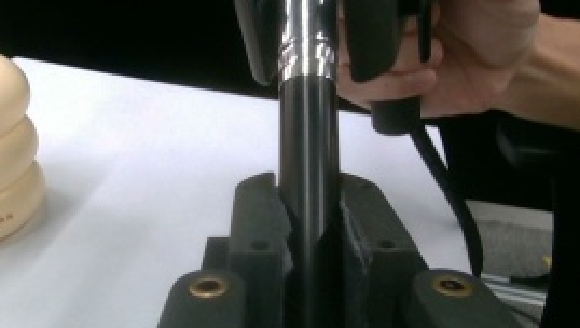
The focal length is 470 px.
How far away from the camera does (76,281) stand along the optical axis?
0.830 ft

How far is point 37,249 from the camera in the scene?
271 millimetres

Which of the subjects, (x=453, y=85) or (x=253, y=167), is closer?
(x=453, y=85)

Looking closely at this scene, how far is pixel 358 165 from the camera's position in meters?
0.419

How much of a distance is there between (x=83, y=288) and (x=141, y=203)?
8.7cm

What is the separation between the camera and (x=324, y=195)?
0.085 metres

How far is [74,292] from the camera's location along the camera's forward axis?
246mm

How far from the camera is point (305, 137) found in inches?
3.46

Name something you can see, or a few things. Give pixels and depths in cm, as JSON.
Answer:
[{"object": "makeup brush", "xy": [309, 119], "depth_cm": 8.9}]

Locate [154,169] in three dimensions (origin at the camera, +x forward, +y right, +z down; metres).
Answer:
(0.368, -0.109, 0.004)

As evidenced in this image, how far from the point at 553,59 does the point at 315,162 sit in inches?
9.75

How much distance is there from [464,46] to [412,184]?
18.0 centimetres

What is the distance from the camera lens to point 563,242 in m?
0.421

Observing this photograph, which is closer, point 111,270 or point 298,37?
point 298,37

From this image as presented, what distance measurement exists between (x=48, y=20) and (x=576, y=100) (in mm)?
1066

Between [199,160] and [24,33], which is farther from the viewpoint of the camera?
[24,33]

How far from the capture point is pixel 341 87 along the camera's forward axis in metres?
0.218

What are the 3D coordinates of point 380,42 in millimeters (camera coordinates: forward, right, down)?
(118, 22, -30)
